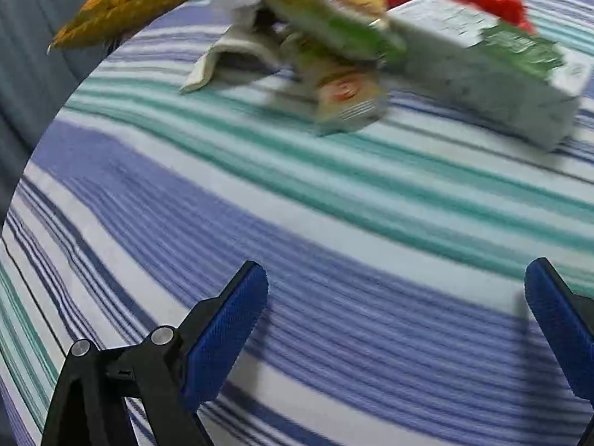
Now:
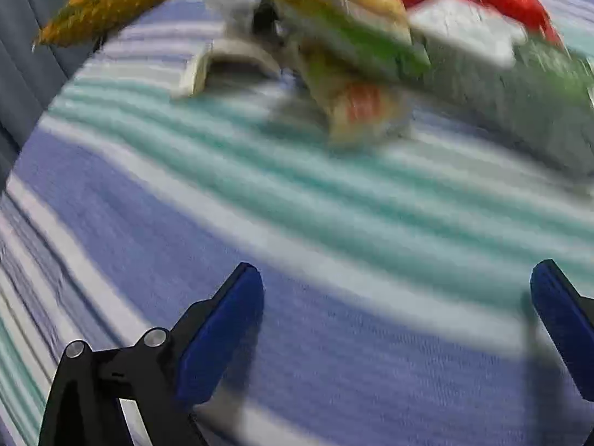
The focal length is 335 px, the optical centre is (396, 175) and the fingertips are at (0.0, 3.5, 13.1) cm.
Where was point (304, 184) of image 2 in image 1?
[296, 158]
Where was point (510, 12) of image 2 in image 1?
[488, 6]
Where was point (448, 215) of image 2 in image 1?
[422, 183]
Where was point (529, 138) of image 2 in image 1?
[499, 116]
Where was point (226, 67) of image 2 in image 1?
[231, 62]
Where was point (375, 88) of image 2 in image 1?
[361, 76]
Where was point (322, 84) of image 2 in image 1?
[313, 73]
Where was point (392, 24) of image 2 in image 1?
[373, 19]
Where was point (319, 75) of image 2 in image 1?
[311, 65]
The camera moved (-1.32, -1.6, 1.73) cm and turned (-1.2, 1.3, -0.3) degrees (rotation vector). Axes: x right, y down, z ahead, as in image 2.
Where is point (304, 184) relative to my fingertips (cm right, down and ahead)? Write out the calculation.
Same point in image 1: (296, 158)
Lens distortion: small
With the camera's turn undone = (296, 158) rotated by (1.2, -1.3, 0.3) degrees = (288, 150)
Disparity in y = 150 - 184 = -34 px
Pixels from centre = 150 - 175 = -25 px
Depth = (focal length * move down - pixels from centre * move ahead) / disparity = (335 * (-1.6) - (-25) * 1.73) / (-34) = (-536 - (-43.25)) / (-34) = -492.75 / (-34) = 14.5 cm
Right of the camera = (x - centre x) * depth / focal length = (304 - 396) * 14.5 / 335 = -4.0 cm
Down from the camera = (y - centre y) * depth / focal length = (184 - 175) * 14.5 / 335 = 0.4 cm
From the fingertips = (right, down, depth) - fingertips = (-4.0, 0.4, 14.5) - (0.0, 3.5, 13.1) = (-4.0, -3.1, 1.4) cm
Would closing now pinch that exact spot? no
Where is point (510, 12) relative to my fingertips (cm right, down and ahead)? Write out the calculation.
Same point in image 1: (488, 6)
Lens distortion: too large to triangulate
Depth: about 19.8 cm
Right of the camera: about 7.7 cm
Down from the camera: about -11.0 cm
From the fingertips = (right, down, depth) - fingertips = (7.7, -11.0, 19.8) - (0.0, 3.5, 13.1) = (7.7, -14.5, 6.7) cm
Would closing now pinch that exact spot? no
